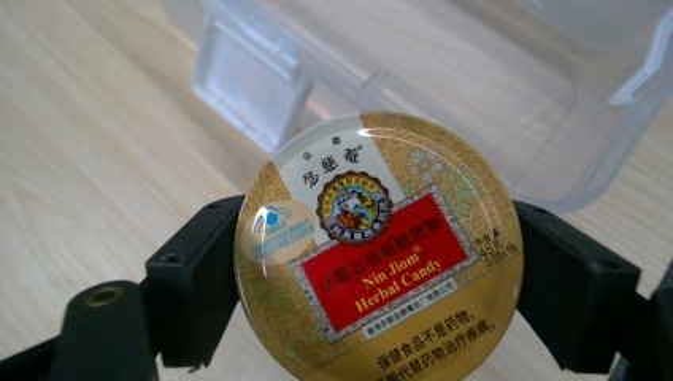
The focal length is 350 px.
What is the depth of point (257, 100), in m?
0.19
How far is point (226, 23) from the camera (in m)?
0.16
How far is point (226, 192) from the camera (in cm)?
23.6
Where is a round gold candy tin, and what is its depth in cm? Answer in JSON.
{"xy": [380, 250], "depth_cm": 7.1}
